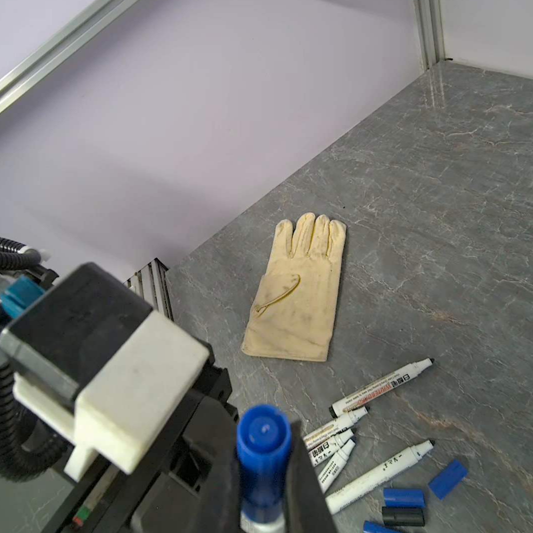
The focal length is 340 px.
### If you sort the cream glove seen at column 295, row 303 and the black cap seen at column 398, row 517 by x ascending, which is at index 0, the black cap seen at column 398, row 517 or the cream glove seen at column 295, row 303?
the cream glove

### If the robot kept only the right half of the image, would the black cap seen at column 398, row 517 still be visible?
yes

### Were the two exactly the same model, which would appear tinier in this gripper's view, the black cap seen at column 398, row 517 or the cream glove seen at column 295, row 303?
the cream glove

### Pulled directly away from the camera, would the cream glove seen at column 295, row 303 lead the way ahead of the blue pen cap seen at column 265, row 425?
yes

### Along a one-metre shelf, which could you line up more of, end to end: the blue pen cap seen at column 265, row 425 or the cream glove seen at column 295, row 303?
the blue pen cap

